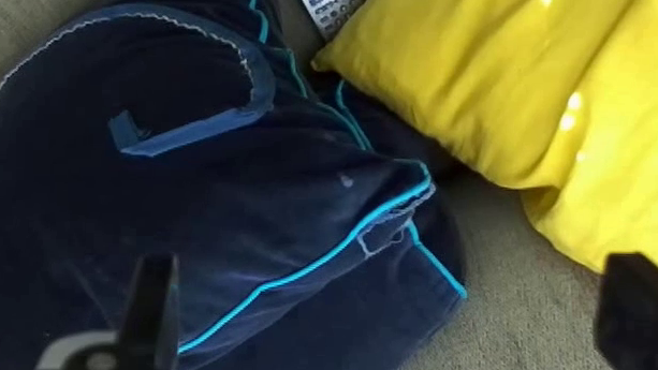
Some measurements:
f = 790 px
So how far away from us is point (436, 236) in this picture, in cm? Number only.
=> 60.6
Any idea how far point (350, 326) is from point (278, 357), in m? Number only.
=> 0.059
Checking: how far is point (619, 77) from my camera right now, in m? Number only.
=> 0.565
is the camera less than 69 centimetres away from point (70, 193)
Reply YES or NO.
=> YES
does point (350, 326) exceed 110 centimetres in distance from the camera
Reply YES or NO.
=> NO
